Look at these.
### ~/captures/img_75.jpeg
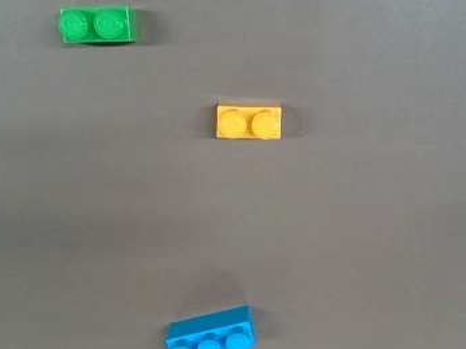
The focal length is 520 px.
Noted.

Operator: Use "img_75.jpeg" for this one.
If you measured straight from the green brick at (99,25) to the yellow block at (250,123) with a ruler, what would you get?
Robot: 0.165 meters.
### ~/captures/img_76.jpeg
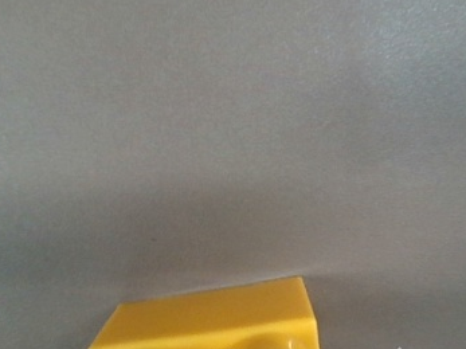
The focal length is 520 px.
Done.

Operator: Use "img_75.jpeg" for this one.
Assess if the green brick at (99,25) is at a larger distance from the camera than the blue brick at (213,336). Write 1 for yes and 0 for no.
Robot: 0
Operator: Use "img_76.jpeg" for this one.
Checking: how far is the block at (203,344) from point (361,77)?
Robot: 0.094 meters.
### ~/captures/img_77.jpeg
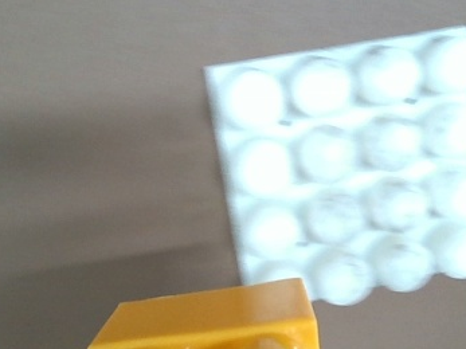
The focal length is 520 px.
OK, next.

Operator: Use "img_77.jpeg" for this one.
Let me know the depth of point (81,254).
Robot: 0.257 meters.
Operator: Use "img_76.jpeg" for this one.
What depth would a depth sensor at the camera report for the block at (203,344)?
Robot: 0.136 meters.
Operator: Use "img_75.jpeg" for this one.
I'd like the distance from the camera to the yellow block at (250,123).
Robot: 0.507 meters.
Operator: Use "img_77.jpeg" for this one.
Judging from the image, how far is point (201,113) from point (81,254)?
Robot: 0.091 meters.
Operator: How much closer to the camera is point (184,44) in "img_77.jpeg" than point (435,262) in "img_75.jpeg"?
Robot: 0.343 meters.
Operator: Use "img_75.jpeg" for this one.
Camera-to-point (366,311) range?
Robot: 0.599 meters.
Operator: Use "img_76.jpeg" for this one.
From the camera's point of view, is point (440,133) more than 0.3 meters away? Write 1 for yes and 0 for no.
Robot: 0
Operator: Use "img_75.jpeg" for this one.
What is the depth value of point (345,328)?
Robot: 0.604 meters.
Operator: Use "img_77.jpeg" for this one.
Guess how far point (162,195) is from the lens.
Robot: 0.256 meters.
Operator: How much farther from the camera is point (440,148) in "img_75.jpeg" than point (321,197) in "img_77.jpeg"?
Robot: 0.300 meters.
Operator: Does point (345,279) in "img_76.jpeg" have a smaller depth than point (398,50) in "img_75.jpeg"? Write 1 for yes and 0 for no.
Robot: 1
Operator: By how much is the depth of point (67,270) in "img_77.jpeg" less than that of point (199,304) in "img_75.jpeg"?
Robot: 0.340 meters.
